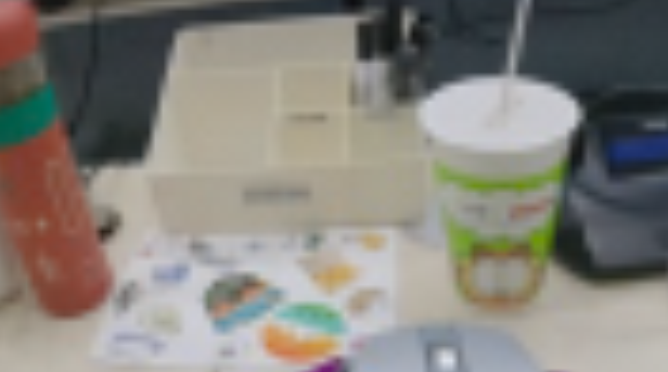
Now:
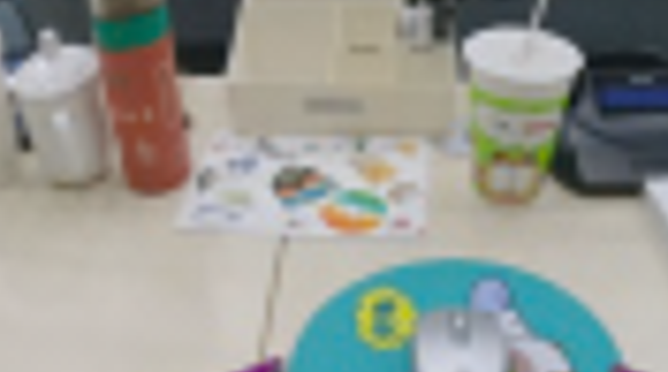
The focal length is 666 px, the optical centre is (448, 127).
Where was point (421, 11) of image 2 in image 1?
[375, 67]
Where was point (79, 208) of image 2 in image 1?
out of view
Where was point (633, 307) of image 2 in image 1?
out of view
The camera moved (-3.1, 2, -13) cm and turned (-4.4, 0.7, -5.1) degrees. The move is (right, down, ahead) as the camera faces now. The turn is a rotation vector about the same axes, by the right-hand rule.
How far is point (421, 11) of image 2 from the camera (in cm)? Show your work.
In image 1: (375, 67)
Lens distortion: small
Without the rotation = (375, 67) rotated by (4.4, -0.7, 5.1) degrees = (374, 8)
Disparity in x = 374 - 421 = -47 px
Pixels from centre = 374 - 448 = -74 px
Depth = (focal length · move right - pixels from centre · move ahead) / disparity = (666 · (-3.1) - (-74) · (-13)) / (-47) = (-2064.6 - 962) / (-47) = -3026.6 / (-47) = 64.4 cm
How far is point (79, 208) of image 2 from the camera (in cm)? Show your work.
In image 1: out of view, so can't triangulate
Depth ≈ 52.1 cm
